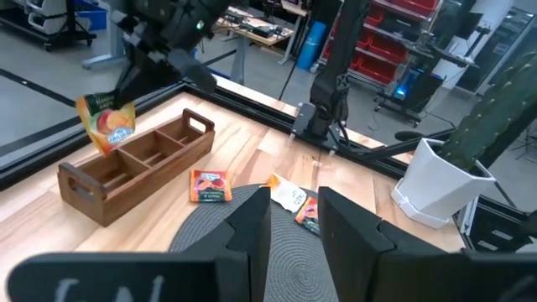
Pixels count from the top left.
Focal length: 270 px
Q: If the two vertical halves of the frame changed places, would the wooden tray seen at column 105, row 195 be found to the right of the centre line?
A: Yes.
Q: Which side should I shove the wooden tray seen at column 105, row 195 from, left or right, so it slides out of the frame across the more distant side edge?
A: Left.
